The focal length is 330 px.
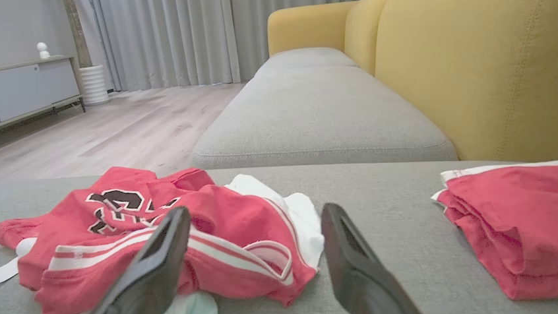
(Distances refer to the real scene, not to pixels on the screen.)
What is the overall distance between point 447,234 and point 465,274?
5.0 centimetres

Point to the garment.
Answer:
(223, 236)

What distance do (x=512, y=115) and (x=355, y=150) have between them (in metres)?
0.265

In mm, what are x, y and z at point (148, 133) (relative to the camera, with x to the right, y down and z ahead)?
(-850, -153, 2084)

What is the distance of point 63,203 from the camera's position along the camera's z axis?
27.9cm

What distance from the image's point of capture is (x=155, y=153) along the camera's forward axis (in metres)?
1.719

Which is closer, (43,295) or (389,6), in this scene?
(43,295)

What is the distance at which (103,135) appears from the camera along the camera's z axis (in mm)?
2129

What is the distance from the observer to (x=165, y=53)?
12.161 ft

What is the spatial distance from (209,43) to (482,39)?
3.359m

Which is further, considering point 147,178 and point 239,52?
point 239,52

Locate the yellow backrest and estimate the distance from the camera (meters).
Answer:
[521, 57], 0.562 meters

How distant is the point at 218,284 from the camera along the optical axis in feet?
0.673

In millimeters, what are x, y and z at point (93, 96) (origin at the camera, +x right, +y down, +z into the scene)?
(-1819, -595, 3108)

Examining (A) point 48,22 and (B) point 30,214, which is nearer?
(B) point 30,214

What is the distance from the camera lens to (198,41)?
3.638 metres

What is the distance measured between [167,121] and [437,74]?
192.8 cm

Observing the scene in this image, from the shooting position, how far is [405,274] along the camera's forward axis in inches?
9.72

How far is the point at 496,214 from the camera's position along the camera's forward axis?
26.4 cm
